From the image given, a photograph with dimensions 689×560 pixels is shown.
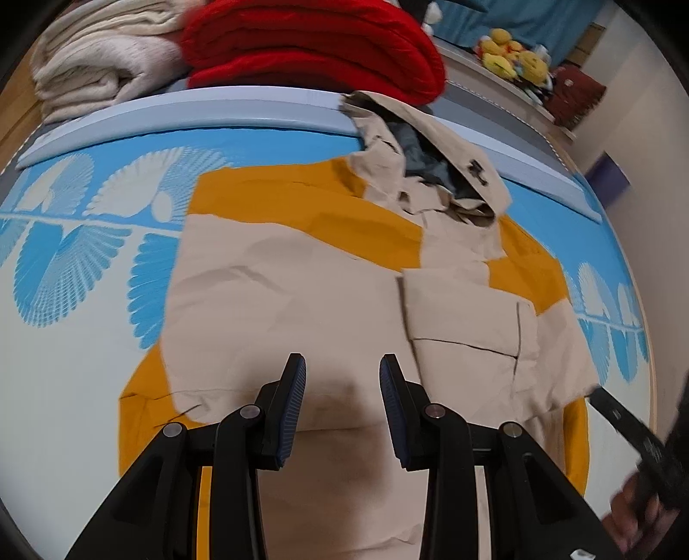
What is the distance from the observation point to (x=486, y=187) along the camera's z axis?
0.299 meters

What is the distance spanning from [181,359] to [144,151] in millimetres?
346

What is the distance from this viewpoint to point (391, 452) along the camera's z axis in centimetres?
19.7

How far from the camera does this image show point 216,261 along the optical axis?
0.677ft

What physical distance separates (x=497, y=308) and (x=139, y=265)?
0.389 metres

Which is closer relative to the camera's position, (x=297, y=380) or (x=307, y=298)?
(x=297, y=380)

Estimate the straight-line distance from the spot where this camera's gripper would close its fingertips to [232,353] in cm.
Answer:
10.5

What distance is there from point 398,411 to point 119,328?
257mm

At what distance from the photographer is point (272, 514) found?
0.150m

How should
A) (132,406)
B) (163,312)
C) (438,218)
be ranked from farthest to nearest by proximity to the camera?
(438,218)
(163,312)
(132,406)

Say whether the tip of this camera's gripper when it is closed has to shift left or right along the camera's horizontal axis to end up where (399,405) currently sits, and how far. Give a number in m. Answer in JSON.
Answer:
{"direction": "right", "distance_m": 0.020}

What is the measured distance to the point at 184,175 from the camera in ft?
0.918

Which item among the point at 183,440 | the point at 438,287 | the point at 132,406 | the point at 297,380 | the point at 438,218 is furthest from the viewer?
the point at 438,218

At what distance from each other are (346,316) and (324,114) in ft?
1.182

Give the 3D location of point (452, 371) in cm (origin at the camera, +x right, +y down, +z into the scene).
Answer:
(10.9, 7.8, 24.1)

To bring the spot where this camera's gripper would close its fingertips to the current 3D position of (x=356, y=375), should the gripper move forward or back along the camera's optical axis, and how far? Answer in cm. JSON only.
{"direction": "forward", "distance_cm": 8.7}

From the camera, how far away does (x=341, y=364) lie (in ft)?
0.714

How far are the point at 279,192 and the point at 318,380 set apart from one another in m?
0.181

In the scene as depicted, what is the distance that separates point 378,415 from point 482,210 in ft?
0.936

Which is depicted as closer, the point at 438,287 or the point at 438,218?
the point at 438,287

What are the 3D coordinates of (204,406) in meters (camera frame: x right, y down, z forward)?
(-0.106, 0.087, 0.171)

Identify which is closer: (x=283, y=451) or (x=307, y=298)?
(x=283, y=451)

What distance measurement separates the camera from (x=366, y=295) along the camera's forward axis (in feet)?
0.810

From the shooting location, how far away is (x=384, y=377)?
0.361 ft

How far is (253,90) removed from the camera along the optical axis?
36.6cm

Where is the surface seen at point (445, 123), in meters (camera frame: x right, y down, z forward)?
(0.229, -0.376, 0.475)

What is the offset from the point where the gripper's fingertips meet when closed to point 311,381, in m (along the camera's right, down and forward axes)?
(-0.025, 0.037, 0.074)
